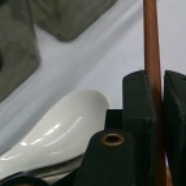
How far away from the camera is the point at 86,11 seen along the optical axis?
230 millimetres

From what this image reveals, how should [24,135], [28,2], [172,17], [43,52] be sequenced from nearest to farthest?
[28,2]
[24,135]
[43,52]
[172,17]

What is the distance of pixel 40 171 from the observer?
0.18m

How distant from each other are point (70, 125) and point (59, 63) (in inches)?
2.37

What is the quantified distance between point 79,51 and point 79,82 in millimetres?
31

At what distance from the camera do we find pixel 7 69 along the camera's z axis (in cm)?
19.5

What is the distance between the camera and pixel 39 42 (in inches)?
9.52

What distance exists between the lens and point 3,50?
181 millimetres

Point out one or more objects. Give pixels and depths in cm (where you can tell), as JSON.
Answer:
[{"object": "white spoon", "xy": [50, 132], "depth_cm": 19.2}, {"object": "brown chopstick", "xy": [151, 18]}]

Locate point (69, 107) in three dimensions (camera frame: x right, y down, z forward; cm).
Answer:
(-1.5, 0.9, 19.6)

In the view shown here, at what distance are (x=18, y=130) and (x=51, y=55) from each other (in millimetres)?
67

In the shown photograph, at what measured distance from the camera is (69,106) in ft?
0.65

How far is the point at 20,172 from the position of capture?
6.88 inches

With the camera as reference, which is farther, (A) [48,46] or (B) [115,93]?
(A) [48,46]

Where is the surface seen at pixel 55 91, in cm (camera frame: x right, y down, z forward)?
(-2.7, -0.1, 21.7)

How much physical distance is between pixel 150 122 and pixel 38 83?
15.7 cm

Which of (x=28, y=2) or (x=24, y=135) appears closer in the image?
(x=28, y=2)

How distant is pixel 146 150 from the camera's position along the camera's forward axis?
7.7 centimetres
